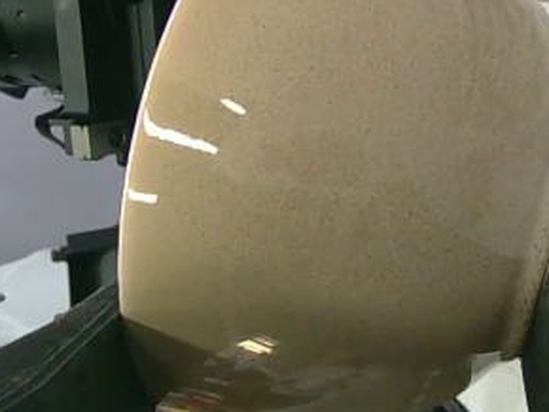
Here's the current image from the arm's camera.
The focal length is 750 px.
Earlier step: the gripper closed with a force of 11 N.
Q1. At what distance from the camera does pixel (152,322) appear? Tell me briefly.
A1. Roughly 4.6 inches.

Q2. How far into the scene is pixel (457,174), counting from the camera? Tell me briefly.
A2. Approximately 4.4 inches.

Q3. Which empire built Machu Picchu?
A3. The Inca Empire built Machu Picchu.

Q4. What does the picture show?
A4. A close view of a glossy, speckled tan bowl turned on its side, with black gripper parts around it.

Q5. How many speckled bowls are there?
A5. There is one speckled bowl.

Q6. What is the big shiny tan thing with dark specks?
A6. A glazed ceramic bowl

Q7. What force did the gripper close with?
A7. The gripper closed with a force of 11 N.

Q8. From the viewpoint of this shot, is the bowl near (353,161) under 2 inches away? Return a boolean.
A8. false

